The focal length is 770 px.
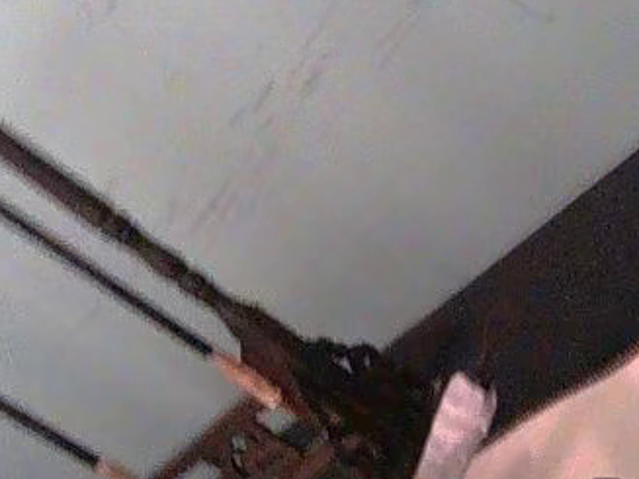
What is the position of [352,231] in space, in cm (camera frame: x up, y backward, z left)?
(0.5, -51.2, -2.3)

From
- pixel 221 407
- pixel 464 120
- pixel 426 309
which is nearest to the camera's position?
pixel 464 120

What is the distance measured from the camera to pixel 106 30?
0.46m

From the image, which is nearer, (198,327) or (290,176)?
(290,176)

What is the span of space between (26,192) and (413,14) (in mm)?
296

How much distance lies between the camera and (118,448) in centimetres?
70.6

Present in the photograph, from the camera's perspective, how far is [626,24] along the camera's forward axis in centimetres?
39.5

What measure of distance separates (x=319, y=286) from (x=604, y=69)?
0.24 meters

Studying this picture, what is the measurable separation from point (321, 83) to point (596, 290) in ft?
0.64

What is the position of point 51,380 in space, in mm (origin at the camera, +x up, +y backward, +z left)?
(-118, -666, 222)

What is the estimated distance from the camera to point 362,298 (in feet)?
1.78

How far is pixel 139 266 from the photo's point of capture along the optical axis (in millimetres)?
569

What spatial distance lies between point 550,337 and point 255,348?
0.15 m

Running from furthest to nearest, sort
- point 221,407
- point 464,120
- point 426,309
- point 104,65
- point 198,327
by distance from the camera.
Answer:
point 221,407 > point 198,327 > point 426,309 > point 104,65 > point 464,120

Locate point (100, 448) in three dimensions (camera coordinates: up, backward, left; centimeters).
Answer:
(-18.9, -71.1, 19.6)

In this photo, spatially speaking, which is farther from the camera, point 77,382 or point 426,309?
point 77,382

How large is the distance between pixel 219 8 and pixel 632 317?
0.28m

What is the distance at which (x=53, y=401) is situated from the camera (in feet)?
2.24

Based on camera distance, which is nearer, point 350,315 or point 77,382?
point 350,315

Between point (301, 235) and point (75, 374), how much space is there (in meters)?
0.26

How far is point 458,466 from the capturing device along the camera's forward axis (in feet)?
0.70

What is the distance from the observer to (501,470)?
0.35 m

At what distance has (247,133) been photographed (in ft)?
1.59
